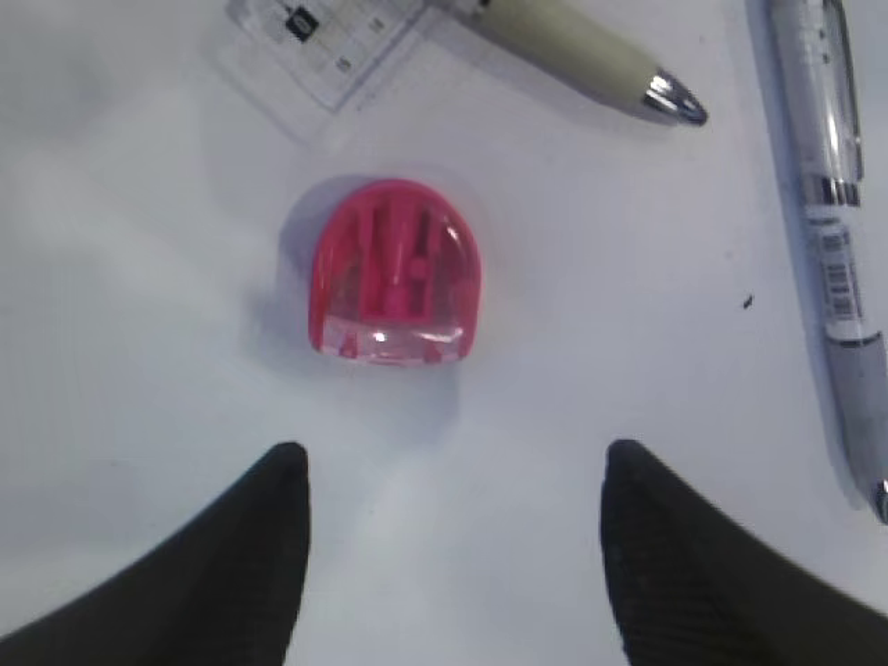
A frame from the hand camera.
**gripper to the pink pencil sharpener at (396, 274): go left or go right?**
Left.

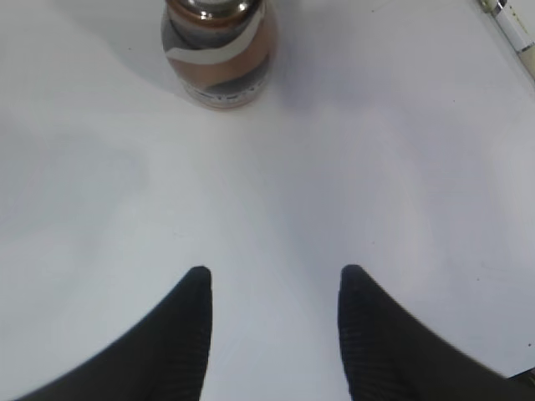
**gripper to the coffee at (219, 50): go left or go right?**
Left.

